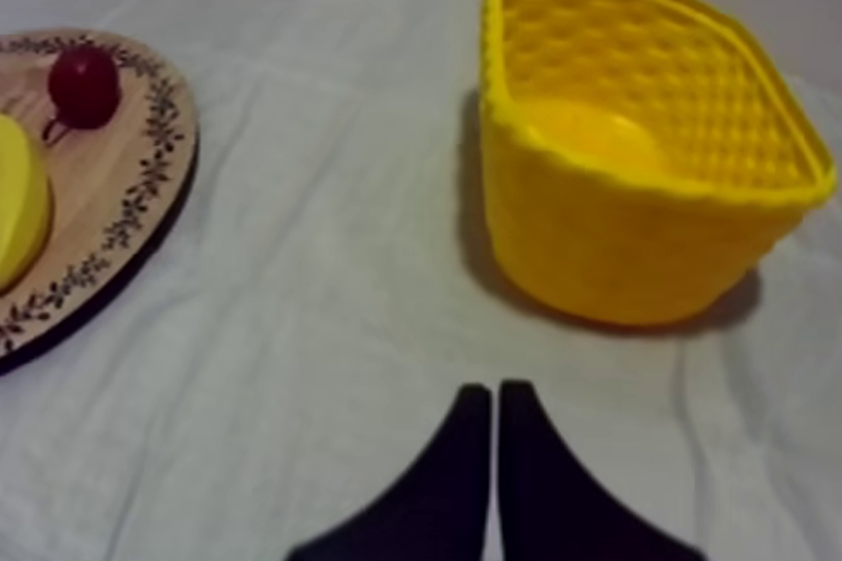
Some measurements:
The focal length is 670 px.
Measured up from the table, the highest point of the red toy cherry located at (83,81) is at 42 mm.
